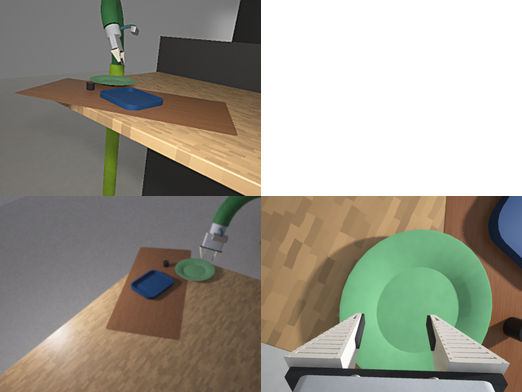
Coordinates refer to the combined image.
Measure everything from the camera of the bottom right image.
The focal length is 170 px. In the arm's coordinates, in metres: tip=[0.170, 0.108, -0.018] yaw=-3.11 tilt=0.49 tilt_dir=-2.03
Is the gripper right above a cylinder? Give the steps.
Cylinder: pixel (513, 328)
Where the gripper would land: (379, 300)
Offset right in the picture ≈ 0.178 m
Offset up in the picture ≈ -0.039 m
Picture right, in the arm's axes = (cos(yaw), sin(yaw)) = (cos(-3.11), sin(-3.11)) = (-1.000, -0.032)
Picture up, in the arm's axes = (-sin(yaw), cos(yaw)) = (0.032, -1.000)
Move = offset right * picture right + offset up * picture up = 0.178 * (-1.000, -0.032) + (-0.039) * (0.032, -1.000) = (-0.179, 0.033) m
Target = tip + move = (0.170, 0.108) + (-0.179, 0.033) = (-0.009, 0.141) m
Length of the move = sqrt((-0.179)^2 + 0.033^2) = 0.182 m
Lined up (within 0.02 m)? 0.182 >= 0.02, so no
